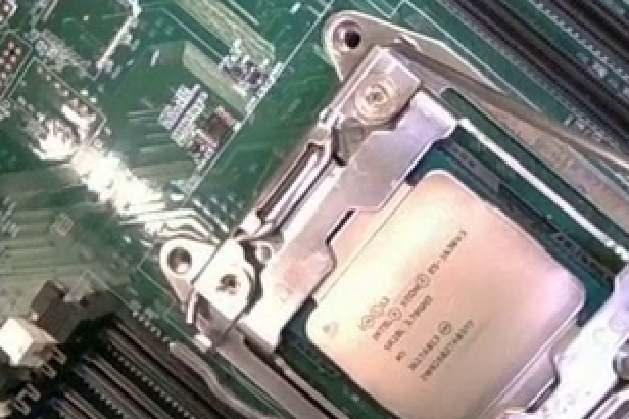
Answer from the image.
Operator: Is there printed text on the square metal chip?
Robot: Yes, there are several lines of dark printed text on it.
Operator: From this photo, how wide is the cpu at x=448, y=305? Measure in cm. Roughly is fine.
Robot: 4 cm
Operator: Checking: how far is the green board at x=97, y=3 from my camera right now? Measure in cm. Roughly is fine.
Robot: 16 cm
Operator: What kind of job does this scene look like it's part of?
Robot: Computer hardware assembly or servicing
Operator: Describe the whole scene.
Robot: This is a close-up, tilted view of a green computer circuit board. A processor with a shiny metal lid sits in a silver metal frame held by screws. There are long dark slots in the top right and bottom left corners, and small components and a bright glare on the left side of the board.
